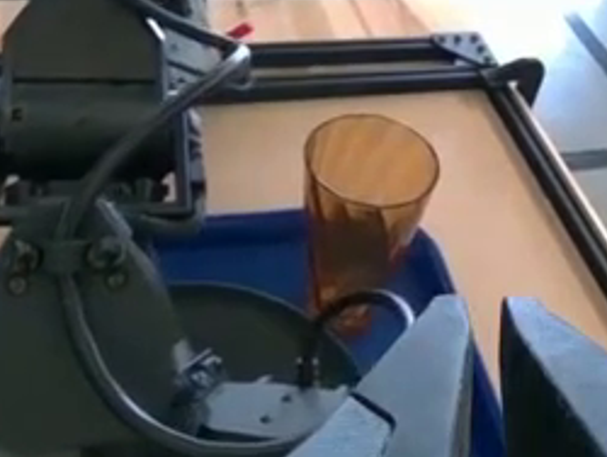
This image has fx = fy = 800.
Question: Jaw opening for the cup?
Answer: About 3.0 inches across.

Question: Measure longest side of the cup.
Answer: It measures roughly 4.9 inches.

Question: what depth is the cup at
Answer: That's 22.5 inches.

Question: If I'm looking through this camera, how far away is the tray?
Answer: 26.6 inches from the camera.

